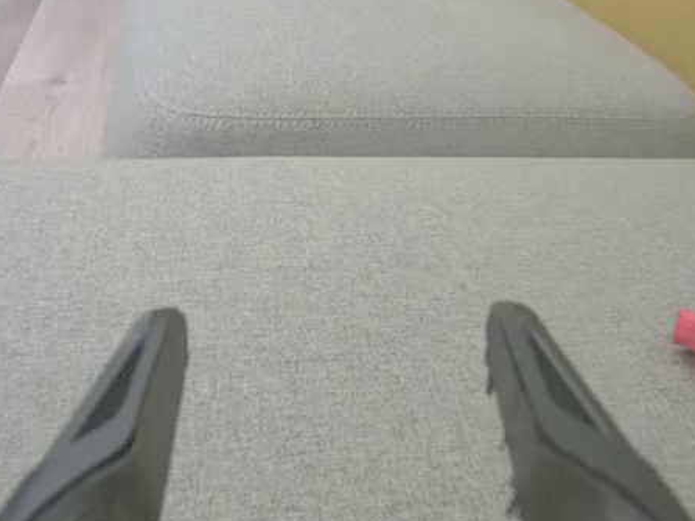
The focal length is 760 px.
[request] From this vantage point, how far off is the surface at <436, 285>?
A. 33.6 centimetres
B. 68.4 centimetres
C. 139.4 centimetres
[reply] A. 33.6 centimetres
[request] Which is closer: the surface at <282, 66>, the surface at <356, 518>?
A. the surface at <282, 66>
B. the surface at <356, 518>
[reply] B. the surface at <356, 518>
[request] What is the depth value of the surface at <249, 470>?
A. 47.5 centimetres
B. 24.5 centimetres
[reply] B. 24.5 centimetres
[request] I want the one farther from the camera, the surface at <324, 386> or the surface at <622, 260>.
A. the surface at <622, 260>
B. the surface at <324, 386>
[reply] A. the surface at <622, 260>
